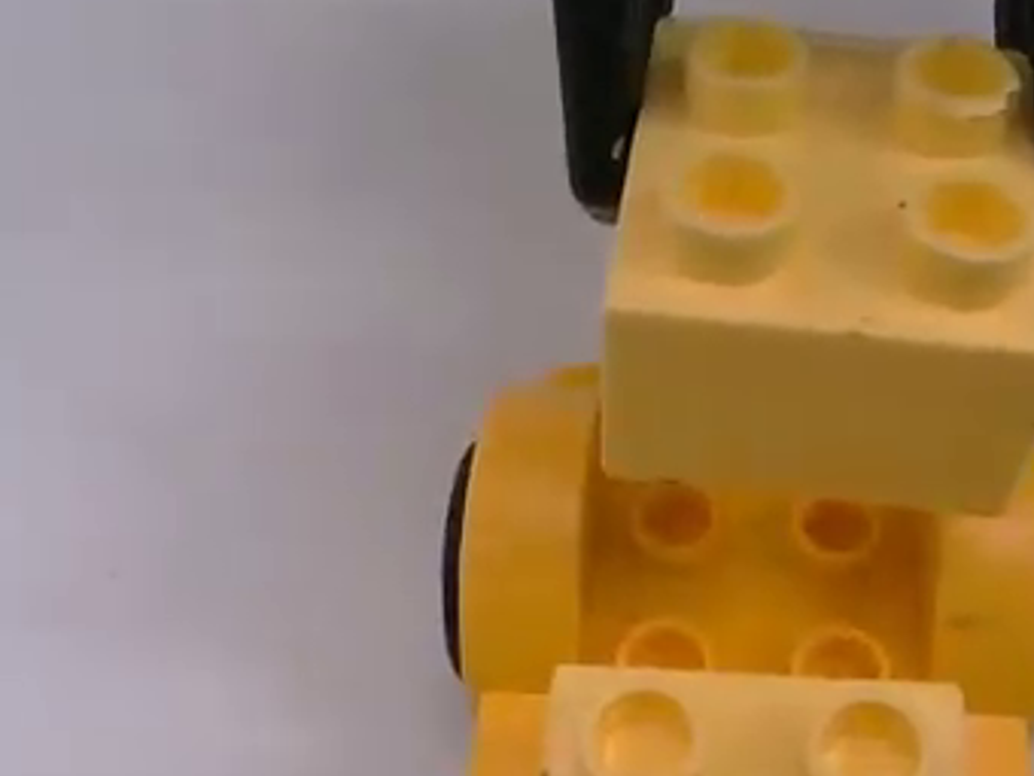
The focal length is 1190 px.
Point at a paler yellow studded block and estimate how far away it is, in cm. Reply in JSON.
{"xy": [840, 318], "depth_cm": 8.1}
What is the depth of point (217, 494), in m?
0.152
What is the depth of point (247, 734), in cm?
13.3
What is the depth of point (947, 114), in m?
0.088
